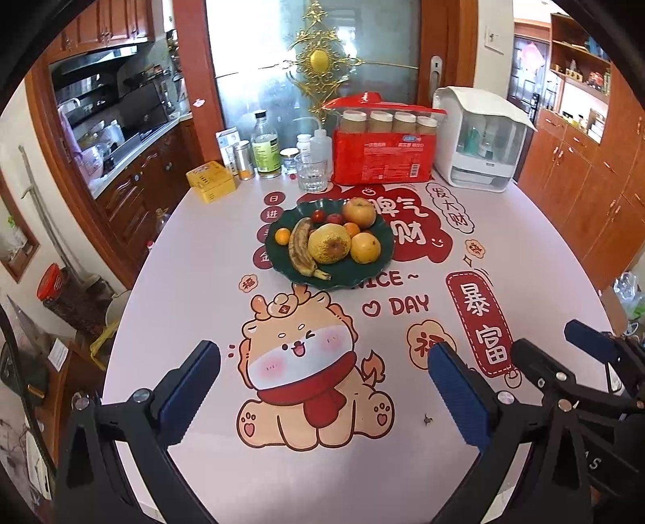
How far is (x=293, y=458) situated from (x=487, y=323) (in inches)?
14.42

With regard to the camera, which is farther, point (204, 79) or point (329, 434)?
point (204, 79)

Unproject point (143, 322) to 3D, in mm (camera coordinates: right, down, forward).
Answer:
(-337, 93, 377)

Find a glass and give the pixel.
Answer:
(311, 173)

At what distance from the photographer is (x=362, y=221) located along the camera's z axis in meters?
0.461

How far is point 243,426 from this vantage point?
0.896 ft

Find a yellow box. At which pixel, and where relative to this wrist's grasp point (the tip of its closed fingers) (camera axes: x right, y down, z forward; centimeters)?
(212, 179), offset (-29.9, -29.2, 47.2)

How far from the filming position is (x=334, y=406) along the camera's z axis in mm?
291

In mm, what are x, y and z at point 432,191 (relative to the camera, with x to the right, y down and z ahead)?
(305, -224, 606)

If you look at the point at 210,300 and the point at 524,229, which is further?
the point at 524,229

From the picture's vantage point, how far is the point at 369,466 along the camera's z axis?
9.24 inches

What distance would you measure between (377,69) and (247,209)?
557mm

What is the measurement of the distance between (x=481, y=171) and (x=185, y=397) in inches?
30.43

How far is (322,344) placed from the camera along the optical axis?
351mm

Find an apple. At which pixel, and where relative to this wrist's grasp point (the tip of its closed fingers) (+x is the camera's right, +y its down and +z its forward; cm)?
(359, 213), offset (7.3, -14.9, 32.5)

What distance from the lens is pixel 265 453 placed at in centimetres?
24.9

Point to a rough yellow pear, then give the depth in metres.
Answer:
(329, 244), 0.394 metres

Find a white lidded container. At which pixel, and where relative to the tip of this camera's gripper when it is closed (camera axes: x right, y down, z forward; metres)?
[480, 141], offset (0.441, -0.400, 0.380)

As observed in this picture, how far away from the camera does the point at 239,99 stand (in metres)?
0.578

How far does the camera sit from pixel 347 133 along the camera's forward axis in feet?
1.640

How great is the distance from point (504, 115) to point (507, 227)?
31.1cm

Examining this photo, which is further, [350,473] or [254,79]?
[254,79]

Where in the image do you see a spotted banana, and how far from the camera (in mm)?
[300, 252], 418 mm
